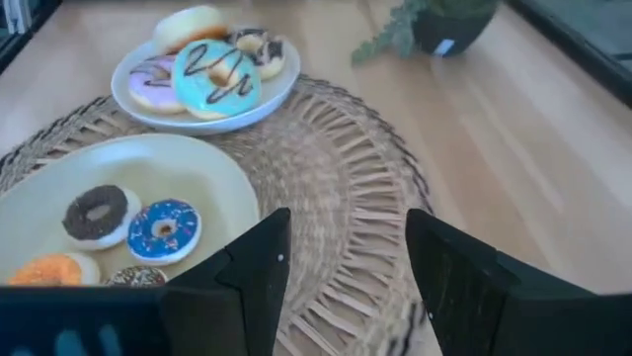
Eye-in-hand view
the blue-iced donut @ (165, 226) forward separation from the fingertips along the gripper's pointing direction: 0.098 m
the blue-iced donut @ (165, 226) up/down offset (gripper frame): down: 0.053 m
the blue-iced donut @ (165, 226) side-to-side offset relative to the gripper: left: 0.115 m
